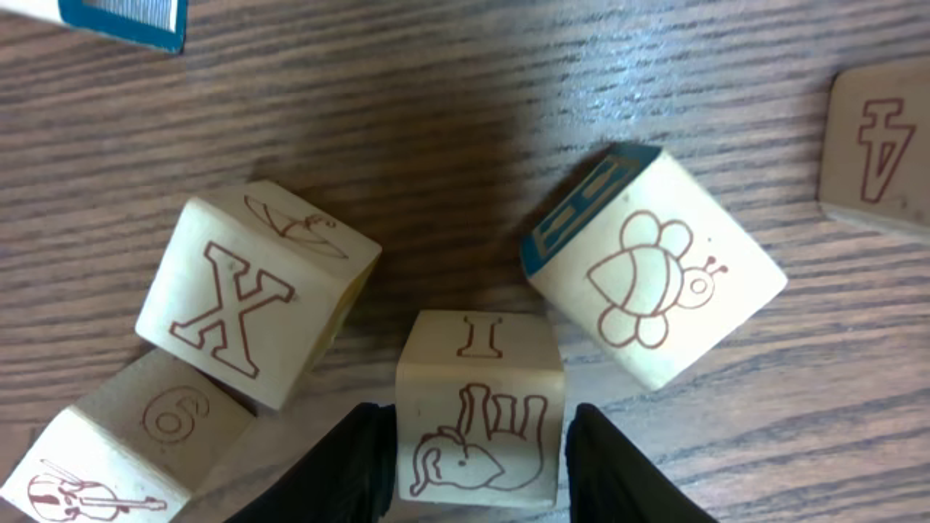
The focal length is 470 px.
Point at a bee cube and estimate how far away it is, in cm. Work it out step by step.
Position in the image: (656, 269)
Edges: (587, 333), (714, 199)
Span in pixels = √((714 - 587)² + (333 - 199)²) = 185 px
Physical span ≈ 2.9 cm
Distance from the camera = focal length · physical span / span in pixels = 470 · 2.9 / 185 = 7.4 cm
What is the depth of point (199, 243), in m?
0.08
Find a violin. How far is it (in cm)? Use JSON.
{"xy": [100, 458], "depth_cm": 9.4}
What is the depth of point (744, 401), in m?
0.12
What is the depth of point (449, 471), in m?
0.09
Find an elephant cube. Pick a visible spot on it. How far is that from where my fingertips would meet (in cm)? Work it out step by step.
Where the fingertips would meet: at (462, 429), depth ≈ 9.5 cm
Elephant cube: at (480, 414), depth ≈ 8.9 cm
Forward = object depth - fingertip depth = 8.9 - 9.5 = -0.6 cm
Right of the fingertips ≈ 0.3 cm
Down from the fingertips ≈ -0.5 cm
Total distance = √(forward² + right² + down²) = √((-0.6)² + 0.3² + (-0.5)²) = 0.8 cm
